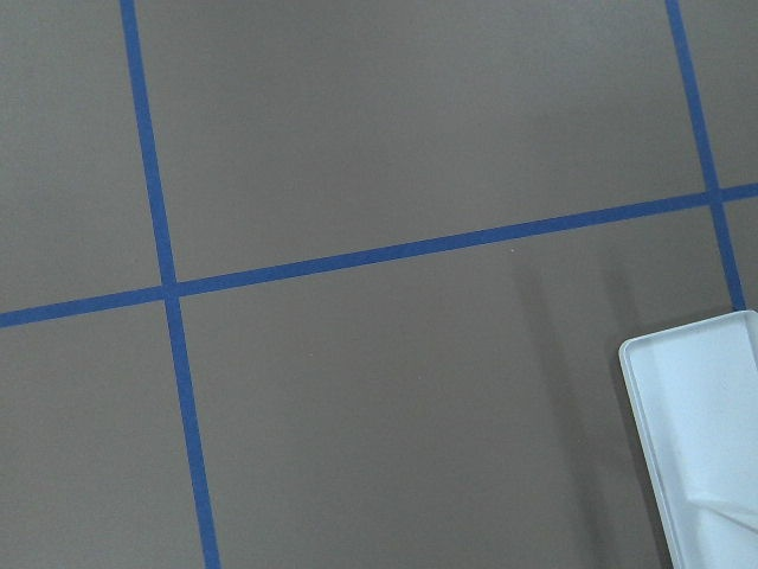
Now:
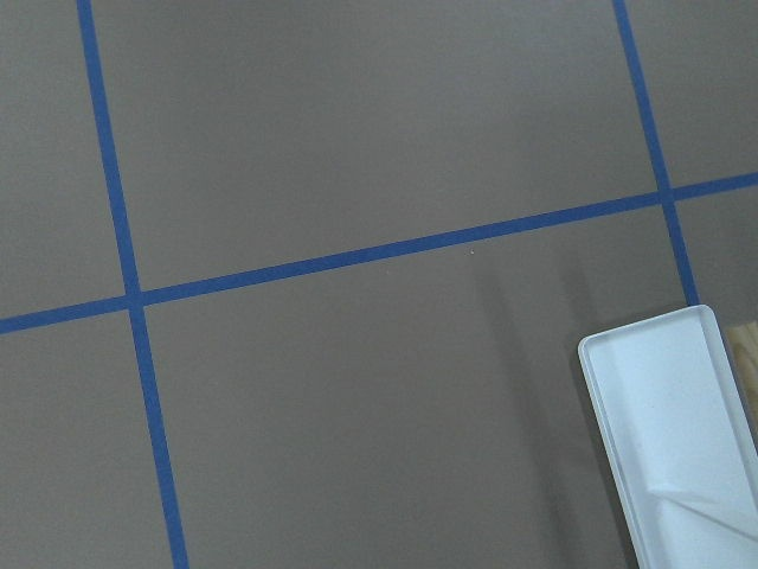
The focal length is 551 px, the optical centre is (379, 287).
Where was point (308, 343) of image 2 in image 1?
[344, 338]
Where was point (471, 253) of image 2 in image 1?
[512, 251]
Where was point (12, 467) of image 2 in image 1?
[46, 455]
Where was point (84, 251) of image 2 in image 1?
[121, 241]
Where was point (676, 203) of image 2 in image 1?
[724, 204]
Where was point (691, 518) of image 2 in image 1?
[731, 529]
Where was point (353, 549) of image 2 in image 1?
[385, 549]
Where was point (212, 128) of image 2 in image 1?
[251, 119]
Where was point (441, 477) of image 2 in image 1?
[475, 478]
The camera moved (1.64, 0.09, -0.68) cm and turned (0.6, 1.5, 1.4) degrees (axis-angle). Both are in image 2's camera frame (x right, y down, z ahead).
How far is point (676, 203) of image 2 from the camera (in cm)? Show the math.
Match in image 1: (724, 204)
Lens distortion: small
Without the rotation = (724, 204) rotated by (-0.6, -1.5, -1.4) degrees = (702, 203)
Disparity in x = 702 - 676 = 26 px
Pixels from centre = 702 - 379 = 323 px
Depth = (focal length × move right - pixels from centre × move ahead) / disparity = (551 × 1.64 - 323 × (-0.68)) / 26 = (903.64 - (-219.64)) / 26 = 1123.28 / 26 = 43.2 cm
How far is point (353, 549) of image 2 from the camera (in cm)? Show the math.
Match in image 1: (385, 549)
Lens distortion: small
Without the rotation = (385, 549) rotated by (-0.6, -1.5, -1.4) degrees = (377, 556)
Disparity in x = 377 - 353 = 24 px
Pixels from centre = 377 - 379 = -2 px
Depth = (focal length × move right - pixels from centre × move ahead) / disparity = (551 × 1.64 - (-2) × (-0.68)) / 24 = (903.64 - 1.36) / 24 = 902.28 / 24 = 37.6 cm
